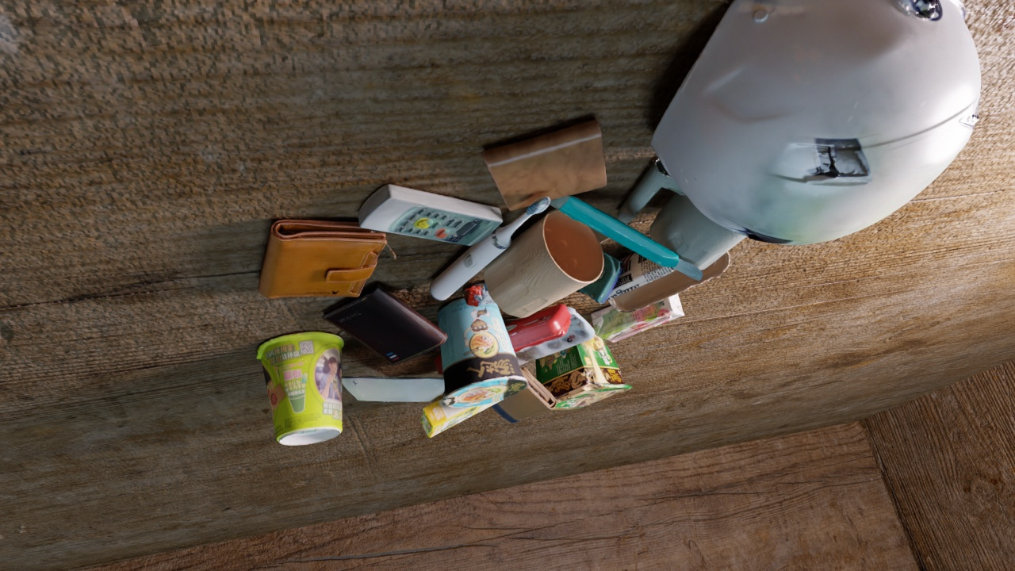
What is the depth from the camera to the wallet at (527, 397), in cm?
110.6
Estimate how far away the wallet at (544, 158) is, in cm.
65.6
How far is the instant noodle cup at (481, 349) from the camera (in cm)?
92.4
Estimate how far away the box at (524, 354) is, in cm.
103.7
